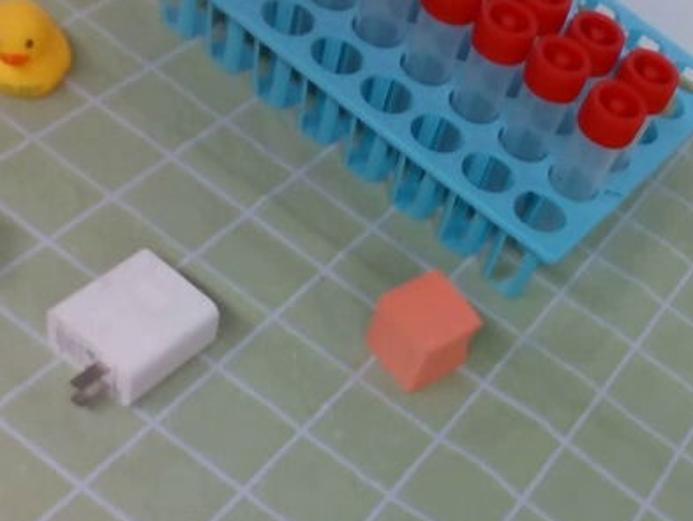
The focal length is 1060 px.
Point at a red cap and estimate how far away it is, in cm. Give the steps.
Position in the image: (556, 76)
Edge pixels: (543, 97), (572, 40)
Size in the image = sqrt((572 - 543)^2 + (97 - 40)^2) = 64 px
Actual size: about 2.7 cm
Depth = focal length * actual size / size in the image = 1060 * 2.7 / 64 = 44.7 cm
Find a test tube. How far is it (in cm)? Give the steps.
Position in the image: (614, 112)
Edge pixels: (571, 199), (628, 85)
Size in the image = sqrt((628 - 571)^2 + (199 - 85)^2) = 127 px
Actual size: about 5.5 cm
Depth = focal length * actual size / size in the image = 1060 * 5.5 / 127 = 45.9 cm
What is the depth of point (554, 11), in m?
0.49
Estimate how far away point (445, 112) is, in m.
0.48
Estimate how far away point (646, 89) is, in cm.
48.2
